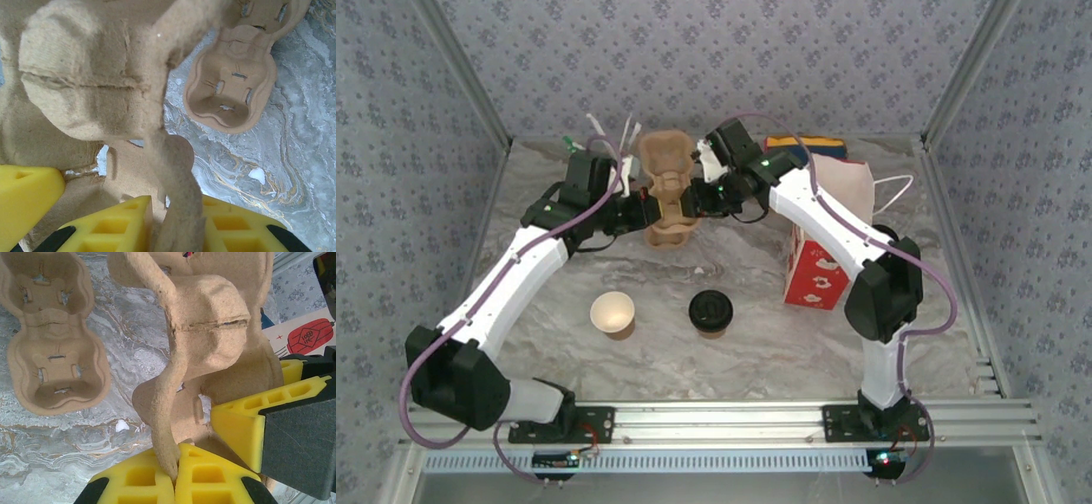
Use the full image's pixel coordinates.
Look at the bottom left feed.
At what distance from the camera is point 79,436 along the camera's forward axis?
0.277m

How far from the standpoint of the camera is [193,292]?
0.079 meters

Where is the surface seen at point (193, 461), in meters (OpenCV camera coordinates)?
(0.008, 0.029, 0.073)

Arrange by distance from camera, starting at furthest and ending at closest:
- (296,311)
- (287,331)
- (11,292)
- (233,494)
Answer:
1. (296,311)
2. (287,331)
3. (11,292)
4. (233,494)

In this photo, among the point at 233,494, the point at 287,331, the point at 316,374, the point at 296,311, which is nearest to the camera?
the point at 233,494

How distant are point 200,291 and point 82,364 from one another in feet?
0.804

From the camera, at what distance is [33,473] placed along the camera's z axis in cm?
24.3

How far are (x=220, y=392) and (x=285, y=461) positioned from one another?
0.051 metres

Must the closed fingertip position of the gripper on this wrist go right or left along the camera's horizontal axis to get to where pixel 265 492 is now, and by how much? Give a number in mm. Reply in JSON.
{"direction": "right", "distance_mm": 25}

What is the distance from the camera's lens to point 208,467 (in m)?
0.071

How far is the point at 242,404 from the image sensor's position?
4.53 inches

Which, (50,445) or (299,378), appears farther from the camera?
(50,445)

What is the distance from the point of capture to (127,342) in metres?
0.342

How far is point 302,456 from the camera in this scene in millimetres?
97

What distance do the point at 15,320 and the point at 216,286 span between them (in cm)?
28.1

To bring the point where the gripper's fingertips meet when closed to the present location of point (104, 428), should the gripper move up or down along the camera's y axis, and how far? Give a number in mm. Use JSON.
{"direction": "down", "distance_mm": 38}

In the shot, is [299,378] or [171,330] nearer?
[171,330]

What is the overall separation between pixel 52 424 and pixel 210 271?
10.23 inches

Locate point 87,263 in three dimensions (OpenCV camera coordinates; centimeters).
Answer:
(-13.2, -18.3, 32.4)

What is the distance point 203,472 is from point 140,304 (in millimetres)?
346

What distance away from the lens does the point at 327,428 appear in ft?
0.292

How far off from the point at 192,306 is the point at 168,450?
0.055 metres

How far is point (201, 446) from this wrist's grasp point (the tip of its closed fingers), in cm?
5.0

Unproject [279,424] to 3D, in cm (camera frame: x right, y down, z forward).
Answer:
(5.1, 2.2, 9.6)

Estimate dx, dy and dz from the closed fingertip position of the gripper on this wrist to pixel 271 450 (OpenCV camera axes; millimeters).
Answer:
(49, 1, 9)

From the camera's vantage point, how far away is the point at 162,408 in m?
0.070
